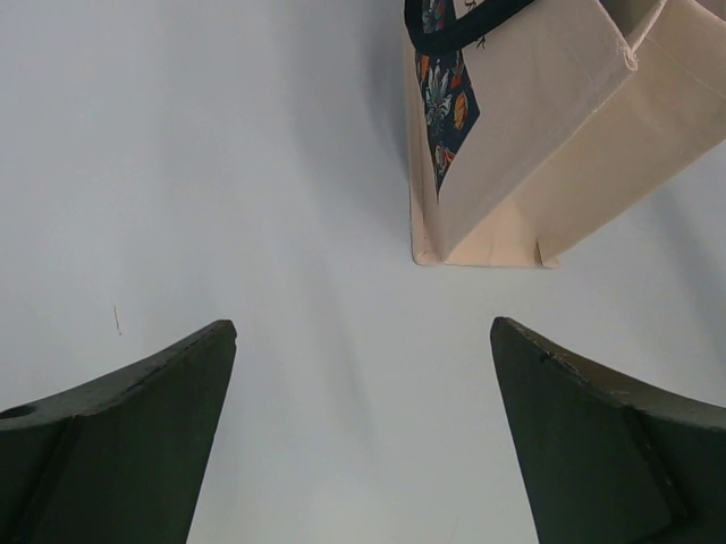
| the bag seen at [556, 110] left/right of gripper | right |
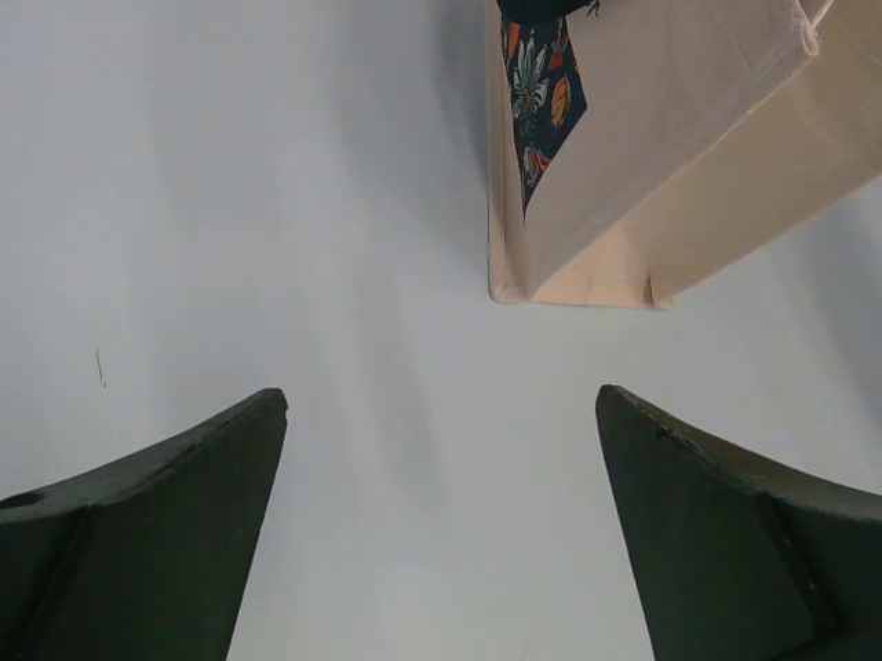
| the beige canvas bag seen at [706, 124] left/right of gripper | right |
